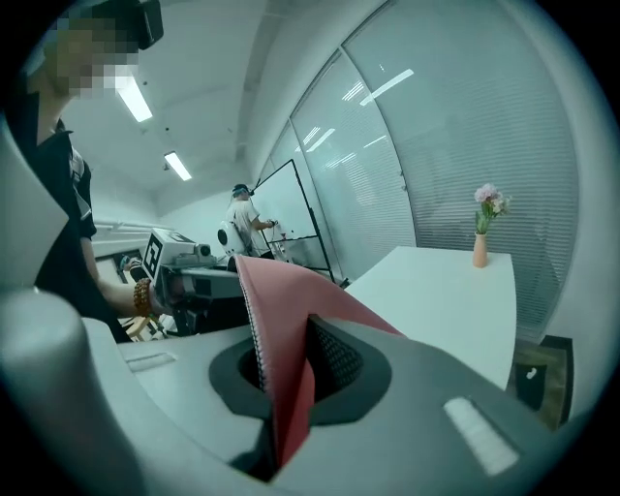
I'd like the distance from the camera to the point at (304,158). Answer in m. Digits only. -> 1.71
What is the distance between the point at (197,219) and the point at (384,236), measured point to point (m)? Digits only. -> 4.92
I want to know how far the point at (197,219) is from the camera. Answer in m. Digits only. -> 3.84
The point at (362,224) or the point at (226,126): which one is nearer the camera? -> point at (362,224)
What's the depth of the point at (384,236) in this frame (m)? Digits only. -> 1.24
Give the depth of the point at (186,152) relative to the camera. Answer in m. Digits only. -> 2.70
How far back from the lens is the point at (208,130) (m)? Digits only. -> 2.38
